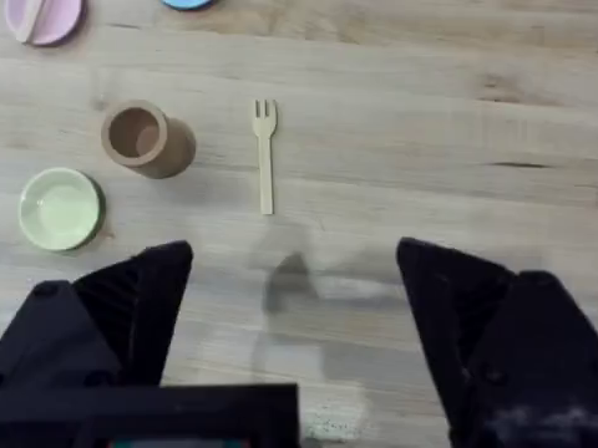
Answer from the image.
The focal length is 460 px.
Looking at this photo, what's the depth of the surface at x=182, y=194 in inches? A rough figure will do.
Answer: It's 17 inches away.
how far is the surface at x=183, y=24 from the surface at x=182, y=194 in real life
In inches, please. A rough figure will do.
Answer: Straight line: 7 inches.
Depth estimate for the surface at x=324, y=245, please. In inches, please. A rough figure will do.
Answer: Somewhere near 17 inches.
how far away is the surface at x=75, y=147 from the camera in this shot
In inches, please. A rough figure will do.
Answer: About 17 inches.
